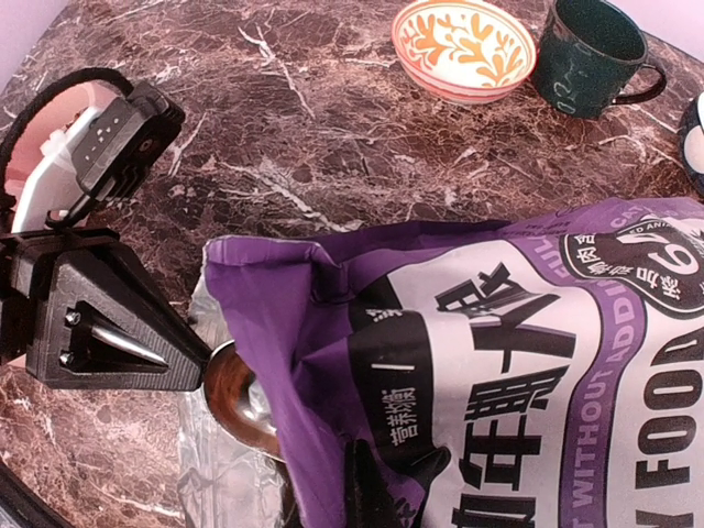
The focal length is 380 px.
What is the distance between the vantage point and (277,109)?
1.016 ft

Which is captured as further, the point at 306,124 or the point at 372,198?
the point at 306,124

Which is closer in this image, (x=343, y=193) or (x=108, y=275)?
(x=108, y=275)

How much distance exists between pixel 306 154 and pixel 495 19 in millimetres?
203

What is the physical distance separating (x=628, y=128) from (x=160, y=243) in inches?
17.29

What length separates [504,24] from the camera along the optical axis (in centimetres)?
25.3

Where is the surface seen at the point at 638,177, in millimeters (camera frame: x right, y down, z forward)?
(265, -78, 258)

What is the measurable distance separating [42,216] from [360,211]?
0.680 feet

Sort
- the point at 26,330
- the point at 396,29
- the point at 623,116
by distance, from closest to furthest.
1. the point at 26,330
2. the point at 396,29
3. the point at 623,116

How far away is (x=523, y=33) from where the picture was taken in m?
0.24

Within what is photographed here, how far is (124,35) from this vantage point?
382 mm

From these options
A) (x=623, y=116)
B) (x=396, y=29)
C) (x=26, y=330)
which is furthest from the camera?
(x=623, y=116)

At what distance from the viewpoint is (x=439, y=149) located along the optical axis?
0.28 metres

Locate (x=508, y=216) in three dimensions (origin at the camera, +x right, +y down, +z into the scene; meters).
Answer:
(0.125, -0.036, 0.262)

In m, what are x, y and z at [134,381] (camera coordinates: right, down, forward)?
(-0.094, 0.053, 0.148)

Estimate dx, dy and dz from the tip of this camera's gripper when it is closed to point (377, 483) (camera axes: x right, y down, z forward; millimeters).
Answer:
(7, -6, -23)

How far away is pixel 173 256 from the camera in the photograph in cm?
28.3

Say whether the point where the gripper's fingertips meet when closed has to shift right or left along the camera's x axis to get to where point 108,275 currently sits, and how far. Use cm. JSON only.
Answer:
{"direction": "left", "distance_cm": 10.1}

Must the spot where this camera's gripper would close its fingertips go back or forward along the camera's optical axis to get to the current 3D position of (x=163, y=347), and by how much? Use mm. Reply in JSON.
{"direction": "forward", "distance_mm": 55}

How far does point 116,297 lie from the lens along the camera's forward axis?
0.14m

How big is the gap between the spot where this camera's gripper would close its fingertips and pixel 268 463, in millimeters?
105

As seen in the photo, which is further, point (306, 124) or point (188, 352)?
point (306, 124)

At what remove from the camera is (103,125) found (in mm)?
129

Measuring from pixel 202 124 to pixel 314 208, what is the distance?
0.466 ft

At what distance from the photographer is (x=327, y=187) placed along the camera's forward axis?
283mm

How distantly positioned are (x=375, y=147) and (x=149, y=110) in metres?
0.19
